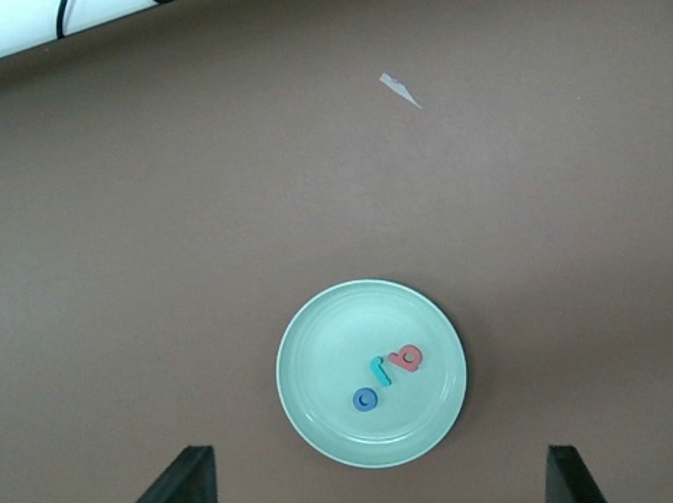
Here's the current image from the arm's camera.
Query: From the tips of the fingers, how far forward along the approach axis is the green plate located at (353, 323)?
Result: 42.7 cm
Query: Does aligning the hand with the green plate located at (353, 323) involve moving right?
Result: No
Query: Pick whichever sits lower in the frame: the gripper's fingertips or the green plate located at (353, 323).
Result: The gripper's fingertips
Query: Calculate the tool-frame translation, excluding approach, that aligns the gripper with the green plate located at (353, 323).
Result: Left 5.9 cm, down 5.7 cm
